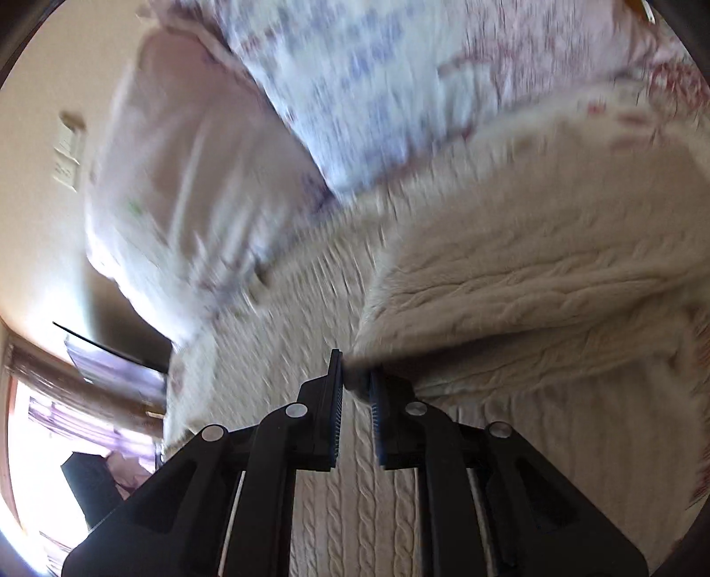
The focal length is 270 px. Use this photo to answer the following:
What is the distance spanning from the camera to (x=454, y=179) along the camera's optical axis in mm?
178

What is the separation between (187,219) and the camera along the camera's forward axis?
0.264m

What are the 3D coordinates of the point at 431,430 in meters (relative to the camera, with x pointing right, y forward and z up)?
(0.020, 0.063, -0.037)

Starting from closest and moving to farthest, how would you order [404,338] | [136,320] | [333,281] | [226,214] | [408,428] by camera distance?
1. [408,428]
2. [404,338]
3. [333,281]
4. [226,214]
5. [136,320]

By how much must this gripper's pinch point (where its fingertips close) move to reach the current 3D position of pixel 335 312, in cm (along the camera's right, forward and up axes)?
(-1.6, 8.4, 1.7)

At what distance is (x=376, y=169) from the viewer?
0.219 m

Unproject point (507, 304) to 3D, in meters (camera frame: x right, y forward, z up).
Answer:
(0.047, 0.075, -0.005)

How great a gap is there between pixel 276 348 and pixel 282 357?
0.017m

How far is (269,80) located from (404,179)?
5.95 inches

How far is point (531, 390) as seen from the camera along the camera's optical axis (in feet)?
0.302

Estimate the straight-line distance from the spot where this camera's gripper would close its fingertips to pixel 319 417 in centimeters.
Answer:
5.6

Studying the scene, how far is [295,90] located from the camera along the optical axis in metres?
0.180

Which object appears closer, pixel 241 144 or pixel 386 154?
pixel 386 154

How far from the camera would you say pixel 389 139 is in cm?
19.0

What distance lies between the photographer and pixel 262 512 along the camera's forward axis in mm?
38

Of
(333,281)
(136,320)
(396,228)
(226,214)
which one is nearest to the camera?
(396,228)

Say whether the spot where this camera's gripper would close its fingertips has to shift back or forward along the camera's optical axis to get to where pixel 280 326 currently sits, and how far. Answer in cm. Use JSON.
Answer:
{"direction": "forward", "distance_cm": 13.1}

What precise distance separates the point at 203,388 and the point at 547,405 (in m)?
0.445

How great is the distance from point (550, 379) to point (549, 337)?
0.023 meters

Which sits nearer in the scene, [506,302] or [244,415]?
[506,302]

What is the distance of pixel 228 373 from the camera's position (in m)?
0.315

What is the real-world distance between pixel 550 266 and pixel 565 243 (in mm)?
12

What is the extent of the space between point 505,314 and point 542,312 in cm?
1.2

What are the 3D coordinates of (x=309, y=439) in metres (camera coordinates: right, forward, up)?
(-0.013, 0.067, -0.042)

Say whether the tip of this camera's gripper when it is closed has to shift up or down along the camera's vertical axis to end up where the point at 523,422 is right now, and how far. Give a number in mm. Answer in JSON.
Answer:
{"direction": "down", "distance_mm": 24}

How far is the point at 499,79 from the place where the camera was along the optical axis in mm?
127

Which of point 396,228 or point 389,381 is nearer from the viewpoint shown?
point 389,381
